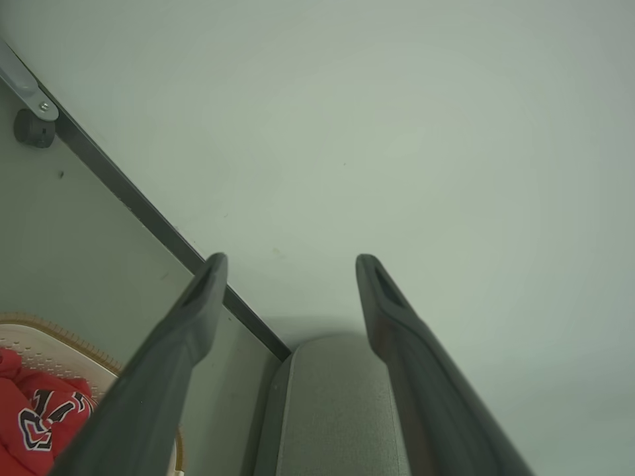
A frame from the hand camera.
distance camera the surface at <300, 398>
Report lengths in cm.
65
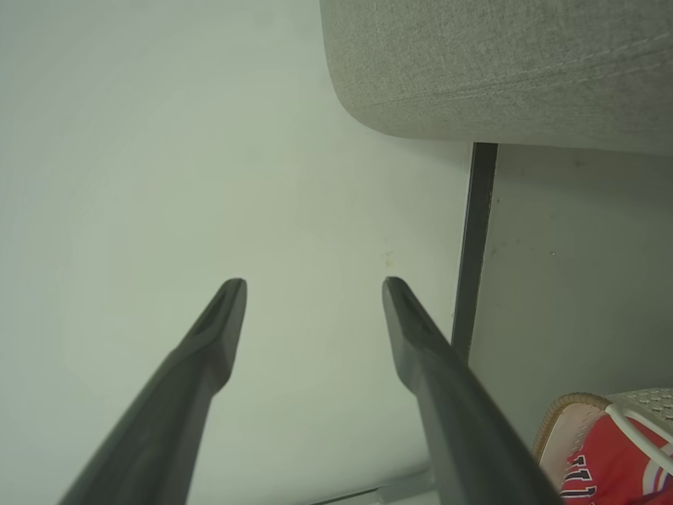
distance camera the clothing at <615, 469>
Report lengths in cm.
35
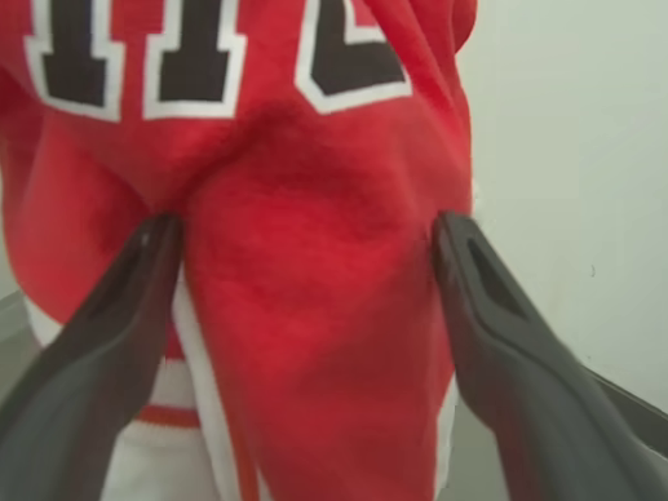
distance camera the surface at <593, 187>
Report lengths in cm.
53
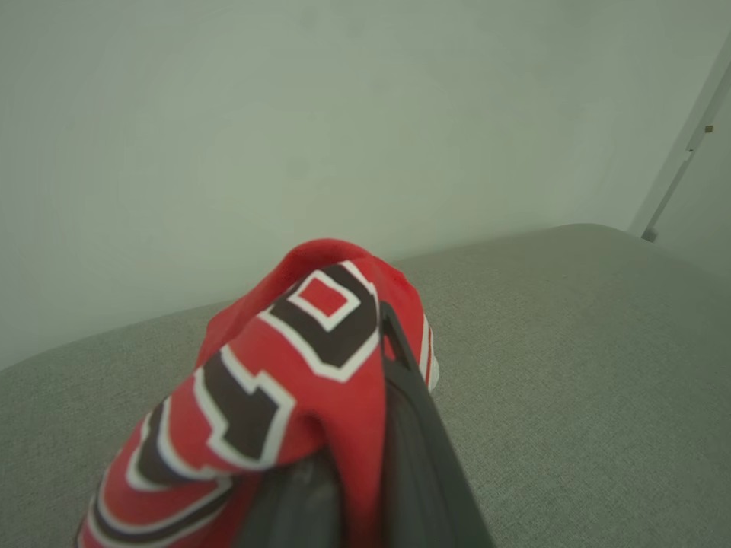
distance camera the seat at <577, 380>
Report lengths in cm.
34
